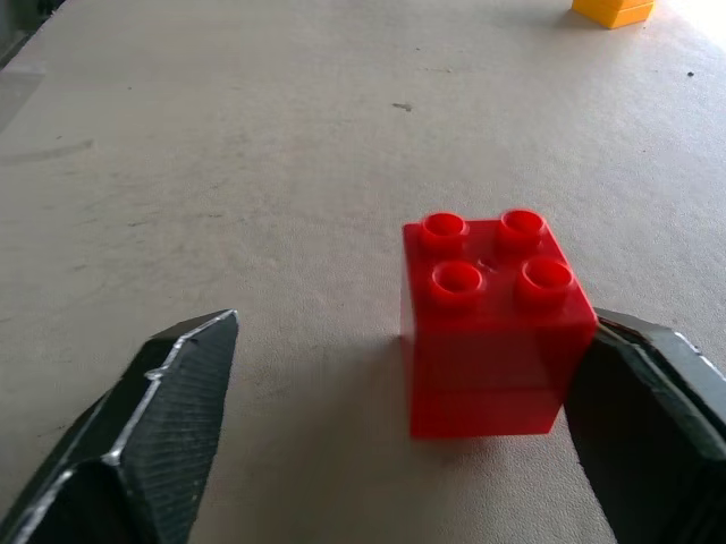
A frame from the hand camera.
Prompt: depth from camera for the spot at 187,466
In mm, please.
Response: roughly 71 millimeters

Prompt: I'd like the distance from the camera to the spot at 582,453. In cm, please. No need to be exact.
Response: roughly 8 centimeters

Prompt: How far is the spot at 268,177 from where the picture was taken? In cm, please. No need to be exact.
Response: roughly 16 centimeters

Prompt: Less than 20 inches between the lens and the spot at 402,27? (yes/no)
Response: yes

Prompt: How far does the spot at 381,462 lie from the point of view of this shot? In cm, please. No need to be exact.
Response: roughly 10 centimeters

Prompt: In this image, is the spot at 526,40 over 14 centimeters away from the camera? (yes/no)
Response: yes

